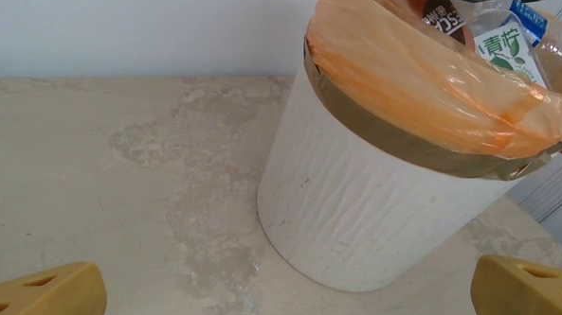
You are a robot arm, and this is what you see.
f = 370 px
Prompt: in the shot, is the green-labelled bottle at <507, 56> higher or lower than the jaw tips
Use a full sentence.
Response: In the shot, the green-labelled bottle at <507, 56> appears higher than the jaw tips.

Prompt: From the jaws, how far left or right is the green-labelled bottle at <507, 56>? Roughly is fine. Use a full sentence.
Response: I need to move sideways to line up with the green-labelled bottle at <507, 56>, and the move is 162 mm right.

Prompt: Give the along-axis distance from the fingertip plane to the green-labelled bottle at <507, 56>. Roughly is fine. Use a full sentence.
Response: Ignoring sideways offset, the green-labelled bottle at <507, 56> is ahead of the fingertips along the gripper's pointing direction by 198 mm.

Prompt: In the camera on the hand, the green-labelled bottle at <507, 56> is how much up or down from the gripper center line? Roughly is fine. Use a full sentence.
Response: The up/down offset of the green-labelled bottle at <507, 56> from the tool axis, in the gripper frame, is 10 mm up.

